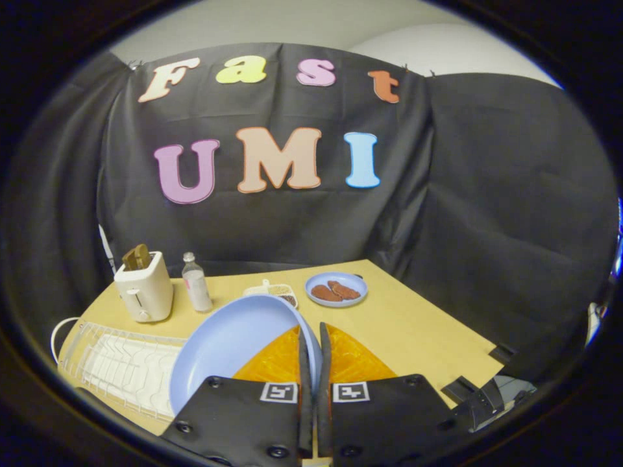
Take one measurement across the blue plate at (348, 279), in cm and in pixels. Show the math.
Physical size ≈ 19.6 cm
Edge pixels: (305, 289), (367, 289)
Size in pixels = 367 - 305 = 62 px
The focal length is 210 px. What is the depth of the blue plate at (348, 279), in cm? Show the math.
Depth = focal length · physical size / size in pixels = 210 · 19.6 / 62 = 66.4 cm
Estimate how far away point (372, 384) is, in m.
0.060
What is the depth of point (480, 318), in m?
0.739
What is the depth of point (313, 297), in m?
0.583
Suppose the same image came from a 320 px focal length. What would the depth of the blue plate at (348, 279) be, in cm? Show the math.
Depth = focal length · physical size / size in pixels = 320 · 19.6 / 62 = 101.2 cm
